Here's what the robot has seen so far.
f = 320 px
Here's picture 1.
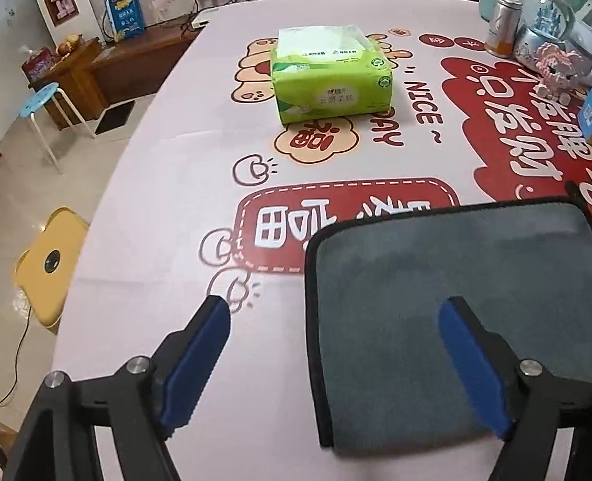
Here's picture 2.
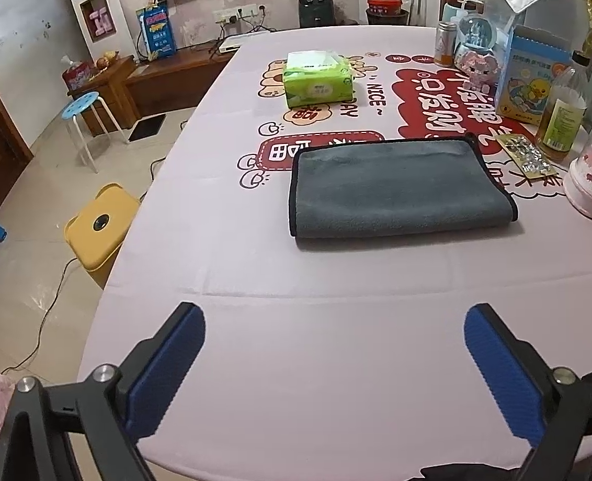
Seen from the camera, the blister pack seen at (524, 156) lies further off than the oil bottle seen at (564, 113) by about eight centimetres.
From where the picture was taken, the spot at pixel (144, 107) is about two hundred twenty-one centimetres away.
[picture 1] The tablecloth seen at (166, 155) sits thirty-seven centimetres from the camera.
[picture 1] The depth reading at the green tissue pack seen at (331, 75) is thirty-one centimetres.
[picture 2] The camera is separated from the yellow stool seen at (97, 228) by ninety-four centimetres.
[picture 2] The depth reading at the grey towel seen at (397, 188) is forty-two centimetres.
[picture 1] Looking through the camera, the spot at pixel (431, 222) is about twenty-six centimetres away.
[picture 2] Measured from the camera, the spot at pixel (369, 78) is sixty-five centimetres away.
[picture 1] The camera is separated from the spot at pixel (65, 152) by one hundred seventy-three centimetres.
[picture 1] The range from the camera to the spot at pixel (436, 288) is twenty-three centimetres.
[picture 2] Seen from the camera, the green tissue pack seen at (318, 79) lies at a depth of fifty-five centimetres.
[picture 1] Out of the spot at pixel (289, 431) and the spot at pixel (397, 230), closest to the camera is the spot at pixel (289, 431).
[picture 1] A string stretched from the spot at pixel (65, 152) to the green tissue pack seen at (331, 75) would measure two hundred twenty-one centimetres.
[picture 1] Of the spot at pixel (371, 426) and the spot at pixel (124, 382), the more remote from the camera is the spot at pixel (371, 426).
